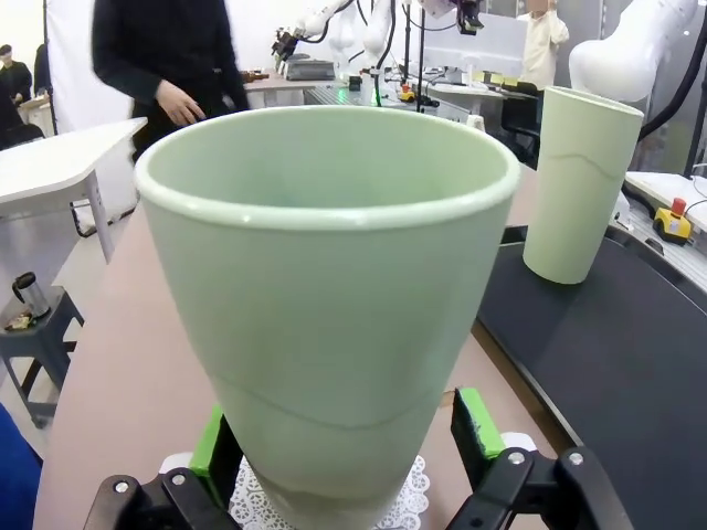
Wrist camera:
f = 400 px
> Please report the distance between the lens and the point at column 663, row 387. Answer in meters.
about 0.210 m
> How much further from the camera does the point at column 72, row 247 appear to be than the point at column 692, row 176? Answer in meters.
about 1.045 m
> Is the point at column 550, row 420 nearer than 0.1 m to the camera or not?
no
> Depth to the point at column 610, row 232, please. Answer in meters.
about 0.390 m
